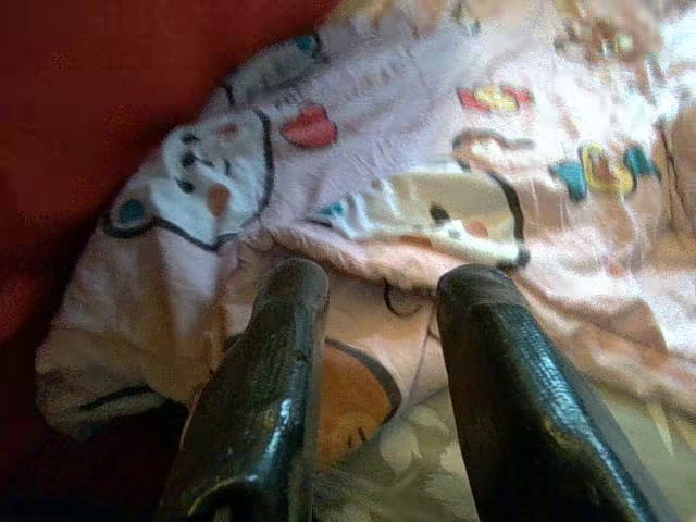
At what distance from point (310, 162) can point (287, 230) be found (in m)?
0.166

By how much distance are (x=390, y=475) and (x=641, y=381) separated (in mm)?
211

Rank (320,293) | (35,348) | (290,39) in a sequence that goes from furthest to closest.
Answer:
(290,39) → (35,348) → (320,293)

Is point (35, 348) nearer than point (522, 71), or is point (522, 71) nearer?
point (35, 348)

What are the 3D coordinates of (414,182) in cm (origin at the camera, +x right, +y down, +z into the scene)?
(6.5, -7.3, 41.4)

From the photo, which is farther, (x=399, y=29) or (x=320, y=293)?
(x=399, y=29)

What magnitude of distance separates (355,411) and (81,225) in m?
0.305

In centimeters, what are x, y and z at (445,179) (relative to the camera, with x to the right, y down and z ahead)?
(9.4, -7.5, 41.5)

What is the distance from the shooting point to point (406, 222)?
0.395 metres

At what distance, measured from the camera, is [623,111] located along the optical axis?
0.640 m

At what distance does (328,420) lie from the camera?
0.311 metres

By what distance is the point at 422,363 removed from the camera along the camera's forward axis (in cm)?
32.8

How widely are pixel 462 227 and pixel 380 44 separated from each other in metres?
0.417

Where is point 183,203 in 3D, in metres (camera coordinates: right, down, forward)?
(-0.153, -0.053, 0.417)

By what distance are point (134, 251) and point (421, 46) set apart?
498 mm

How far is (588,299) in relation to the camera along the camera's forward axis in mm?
362

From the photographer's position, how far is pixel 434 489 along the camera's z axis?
1.141 ft

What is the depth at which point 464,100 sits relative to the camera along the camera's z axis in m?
0.614

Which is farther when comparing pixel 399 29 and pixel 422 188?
pixel 399 29

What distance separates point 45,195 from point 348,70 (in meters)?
0.372

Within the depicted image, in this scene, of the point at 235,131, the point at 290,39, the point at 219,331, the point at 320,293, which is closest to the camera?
the point at 320,293

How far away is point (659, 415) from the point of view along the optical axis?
0.334 meters

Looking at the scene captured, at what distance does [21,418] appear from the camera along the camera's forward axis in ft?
1.443
